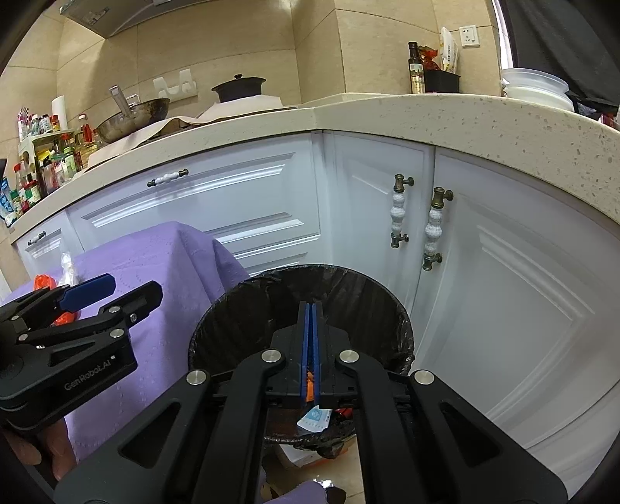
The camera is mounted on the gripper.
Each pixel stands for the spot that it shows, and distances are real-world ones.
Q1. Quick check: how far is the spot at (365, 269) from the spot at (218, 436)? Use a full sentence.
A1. From the spot at (365, 269) to the spot at (218, 436) it is 56 cm.

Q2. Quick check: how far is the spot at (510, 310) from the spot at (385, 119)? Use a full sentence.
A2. From the spot at (510, 310) to the spot at (385, 119) it is 30 cm.

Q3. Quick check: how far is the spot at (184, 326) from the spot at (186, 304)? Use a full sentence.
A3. From the spot at (184, 326) to the spot at (186, 304) it is 4 cm.

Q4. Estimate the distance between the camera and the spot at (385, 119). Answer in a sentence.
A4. The distance between the camera and the spot at (385, 119) comes out to 29 cm.

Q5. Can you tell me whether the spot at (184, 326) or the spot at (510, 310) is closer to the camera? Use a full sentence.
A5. Checking the spot at (184, 326) against the spot at (510, 310), the one with less depth is the spot at (510, 310).

